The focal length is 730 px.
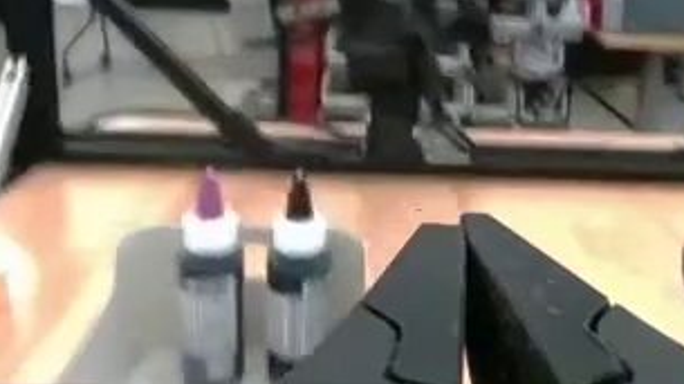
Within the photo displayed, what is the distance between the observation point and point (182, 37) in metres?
3.644

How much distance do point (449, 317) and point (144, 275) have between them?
0.361 metres

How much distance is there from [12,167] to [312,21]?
34.2cm

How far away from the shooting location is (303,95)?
2.597 m

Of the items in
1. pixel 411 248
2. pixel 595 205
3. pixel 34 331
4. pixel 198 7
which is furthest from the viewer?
pixel 198 7

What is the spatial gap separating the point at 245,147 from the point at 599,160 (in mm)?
370

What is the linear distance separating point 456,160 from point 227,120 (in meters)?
0.233

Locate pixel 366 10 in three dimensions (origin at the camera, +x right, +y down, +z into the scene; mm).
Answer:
(19, -136, 536)

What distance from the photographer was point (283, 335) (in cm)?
39.9

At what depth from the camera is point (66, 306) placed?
50.0 centimetres

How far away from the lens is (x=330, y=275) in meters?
0.390

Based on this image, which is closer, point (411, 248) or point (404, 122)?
point (411, 248)

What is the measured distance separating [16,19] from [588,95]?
314.6cm

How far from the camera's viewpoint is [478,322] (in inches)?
3.56

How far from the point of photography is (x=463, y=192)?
2.317 ft

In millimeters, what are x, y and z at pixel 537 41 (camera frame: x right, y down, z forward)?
(603, -463, 2180)

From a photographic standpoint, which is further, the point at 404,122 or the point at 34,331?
the point at 404,122

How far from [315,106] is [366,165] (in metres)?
1.848

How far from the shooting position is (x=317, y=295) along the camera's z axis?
1.274 ft

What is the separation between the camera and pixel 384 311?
0.075m

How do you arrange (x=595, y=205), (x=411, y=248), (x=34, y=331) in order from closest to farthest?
(x=411, y=248)
(x=34, y=331)
(x=595, y=205)

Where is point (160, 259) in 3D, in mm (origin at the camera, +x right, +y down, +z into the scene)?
(-100, 36, 416)

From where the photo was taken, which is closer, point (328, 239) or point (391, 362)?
point (391, 362)
